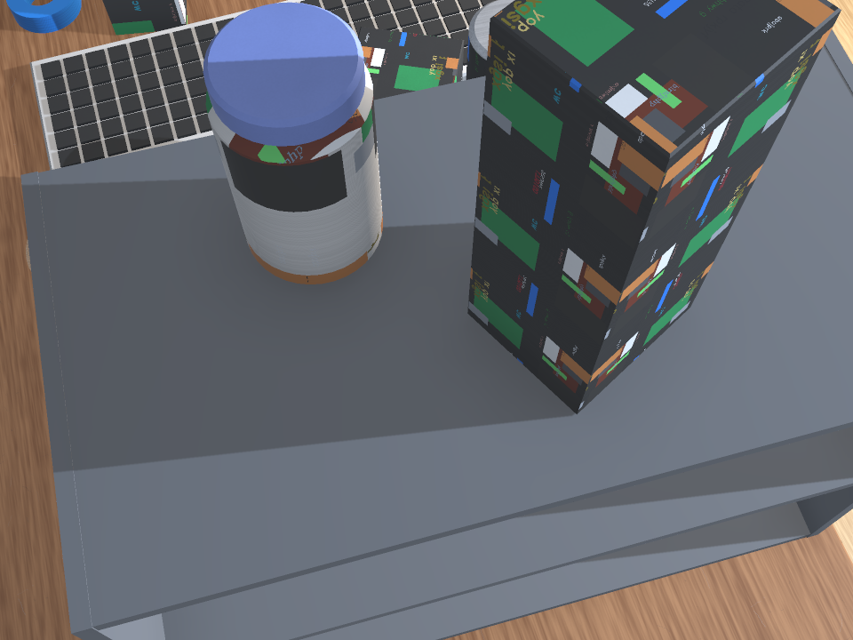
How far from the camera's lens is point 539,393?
0.441 metres

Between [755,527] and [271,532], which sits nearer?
[271,532]

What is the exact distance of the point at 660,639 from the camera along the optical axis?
2.169 feet

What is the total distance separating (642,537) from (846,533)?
3.114ft

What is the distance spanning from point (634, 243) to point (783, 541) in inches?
17.64

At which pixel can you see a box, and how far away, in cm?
(621,166), 28.7 cm

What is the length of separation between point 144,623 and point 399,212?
0.764 ft

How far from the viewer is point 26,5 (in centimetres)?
88.3

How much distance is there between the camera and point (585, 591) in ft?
2.188

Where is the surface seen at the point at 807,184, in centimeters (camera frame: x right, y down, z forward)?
(18.5, -6.6, 48.9)

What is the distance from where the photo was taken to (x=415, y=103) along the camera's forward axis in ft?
1.679

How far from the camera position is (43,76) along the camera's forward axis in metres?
0.850

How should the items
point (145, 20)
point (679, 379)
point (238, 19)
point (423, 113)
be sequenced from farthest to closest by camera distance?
point (145, 20) → point (423, 113) → point (679, 379) → point (238, 19)

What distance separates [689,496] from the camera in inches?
21.96

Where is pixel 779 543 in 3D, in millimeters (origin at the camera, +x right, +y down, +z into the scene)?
(240, 152, 684)

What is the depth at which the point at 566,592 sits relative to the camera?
2.187 feet

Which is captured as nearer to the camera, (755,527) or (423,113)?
(423,113)

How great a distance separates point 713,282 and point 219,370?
228 mm
